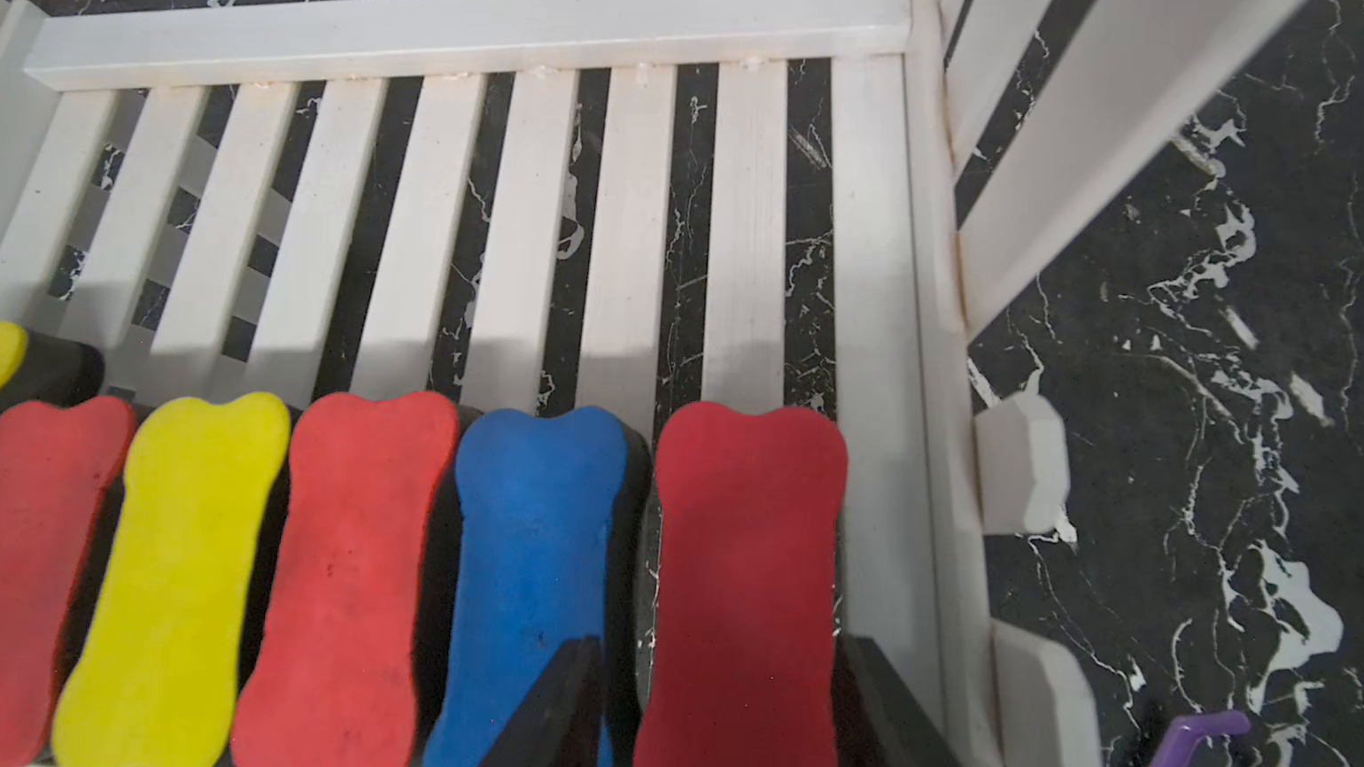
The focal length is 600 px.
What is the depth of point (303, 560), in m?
0.121
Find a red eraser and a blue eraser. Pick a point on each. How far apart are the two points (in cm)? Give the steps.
Red eraser: pixel (736, 758), depth ≈ 10.4 cm
Blue eraser: pixel (546, 474), depth ≈ 12.1 cm
Difference across the image ≈ 5.7 cm
Depth difference = 12.1 - 10.4 = 1.7 cm
Distance = sqrt(difference across the image^2 + depth difference^2) = sqrt(5.7^2 + 1.7^2) = 5.9 cm
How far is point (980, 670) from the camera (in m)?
0.110
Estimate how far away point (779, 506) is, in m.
0.116
